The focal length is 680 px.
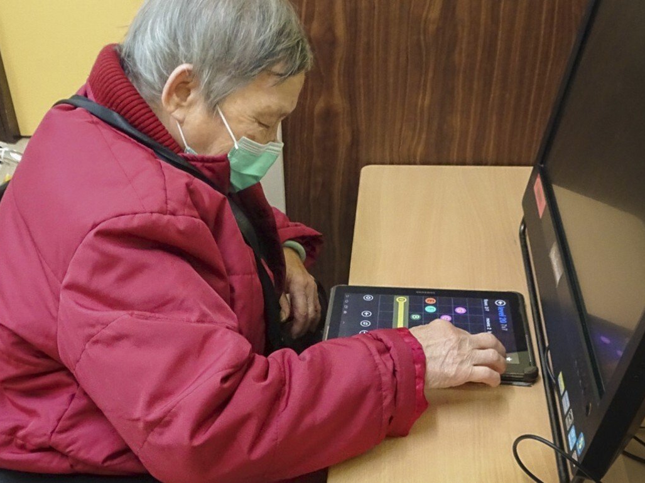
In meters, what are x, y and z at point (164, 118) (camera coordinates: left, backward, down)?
(0.22, -0.94, -0.17)

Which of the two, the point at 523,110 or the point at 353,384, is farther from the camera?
the point at 523,110

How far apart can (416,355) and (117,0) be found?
212 centimetres

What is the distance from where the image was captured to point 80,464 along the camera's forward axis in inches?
32.3

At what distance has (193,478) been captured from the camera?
2.37 feet

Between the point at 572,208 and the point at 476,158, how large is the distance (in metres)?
0.61

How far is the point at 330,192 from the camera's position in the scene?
1619 mm

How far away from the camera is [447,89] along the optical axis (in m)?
1.43

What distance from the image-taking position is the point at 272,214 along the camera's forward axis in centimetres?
116

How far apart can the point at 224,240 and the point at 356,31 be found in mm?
685

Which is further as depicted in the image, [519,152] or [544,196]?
[519,152]

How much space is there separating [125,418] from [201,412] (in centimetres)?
9

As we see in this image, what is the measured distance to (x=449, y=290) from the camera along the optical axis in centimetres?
105

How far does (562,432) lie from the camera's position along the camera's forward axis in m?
0.81

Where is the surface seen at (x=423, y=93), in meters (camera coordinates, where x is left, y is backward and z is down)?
(-0.21, -1.44, -0.31)

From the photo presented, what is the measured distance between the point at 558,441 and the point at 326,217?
957 mm

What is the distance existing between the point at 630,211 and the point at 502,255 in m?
0.49

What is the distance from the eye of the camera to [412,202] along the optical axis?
53.4 inches

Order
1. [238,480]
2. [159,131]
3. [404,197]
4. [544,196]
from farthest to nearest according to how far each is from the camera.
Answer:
[404,197] > [544,196] > [159,131] > [238,480]

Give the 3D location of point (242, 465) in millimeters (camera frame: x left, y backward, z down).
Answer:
(86, -728, 241)

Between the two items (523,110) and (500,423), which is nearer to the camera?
(500,423)

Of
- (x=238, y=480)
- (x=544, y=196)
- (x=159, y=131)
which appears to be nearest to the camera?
(x=238, y=480)

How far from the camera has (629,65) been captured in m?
0.79
